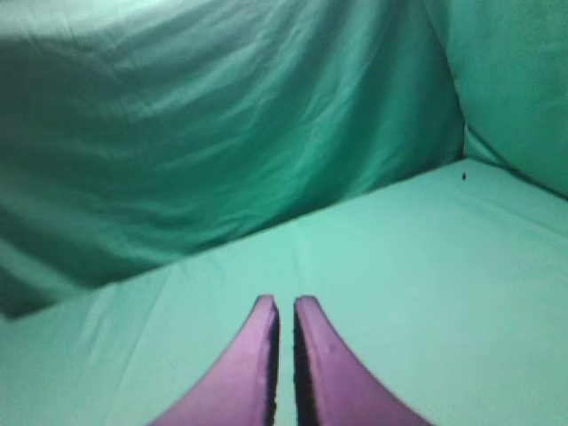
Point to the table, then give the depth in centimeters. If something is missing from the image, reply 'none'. (399,266), 51.8 centimetres
